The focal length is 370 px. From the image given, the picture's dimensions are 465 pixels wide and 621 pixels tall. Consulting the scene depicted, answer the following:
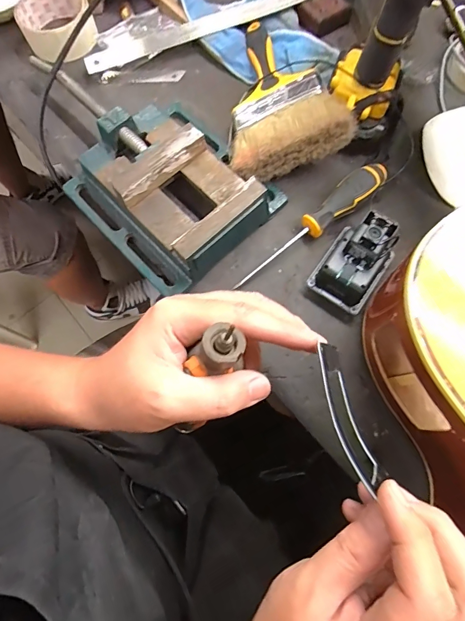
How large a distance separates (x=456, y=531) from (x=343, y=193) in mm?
283

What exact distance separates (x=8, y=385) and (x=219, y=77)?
1.344 feet

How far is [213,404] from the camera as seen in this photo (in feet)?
0.709

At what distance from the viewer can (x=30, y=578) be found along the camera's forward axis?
0.176m

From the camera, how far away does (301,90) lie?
1.227 feet

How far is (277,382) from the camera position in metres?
0.335

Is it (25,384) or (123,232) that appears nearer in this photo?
(25,384)

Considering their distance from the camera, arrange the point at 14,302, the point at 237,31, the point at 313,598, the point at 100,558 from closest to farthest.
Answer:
the point at 313,598 < the point at 100,558 < the point at 237,31 < the point at 14,302

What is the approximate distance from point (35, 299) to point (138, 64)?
0.931m

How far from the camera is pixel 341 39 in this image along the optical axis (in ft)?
1.541

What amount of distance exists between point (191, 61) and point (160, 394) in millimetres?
432

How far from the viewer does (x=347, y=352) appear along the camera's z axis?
341 mm

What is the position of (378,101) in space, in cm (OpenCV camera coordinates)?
(14.5, -20.7, 36.3)

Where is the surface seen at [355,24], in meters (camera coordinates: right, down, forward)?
(0.156, -0.363, 0.465)

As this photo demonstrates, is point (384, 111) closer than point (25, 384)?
No

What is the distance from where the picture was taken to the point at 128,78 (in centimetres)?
45.4

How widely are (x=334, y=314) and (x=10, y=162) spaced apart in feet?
3.436

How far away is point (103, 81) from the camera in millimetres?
451

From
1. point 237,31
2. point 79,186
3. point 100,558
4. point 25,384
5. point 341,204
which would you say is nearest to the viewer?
point 100,558

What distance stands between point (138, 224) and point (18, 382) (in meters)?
0.179

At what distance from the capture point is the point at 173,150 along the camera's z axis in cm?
35.3

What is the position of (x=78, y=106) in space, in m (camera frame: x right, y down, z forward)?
(-0.196, -0.260, 0.467)

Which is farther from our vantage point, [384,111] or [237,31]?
[237,31]
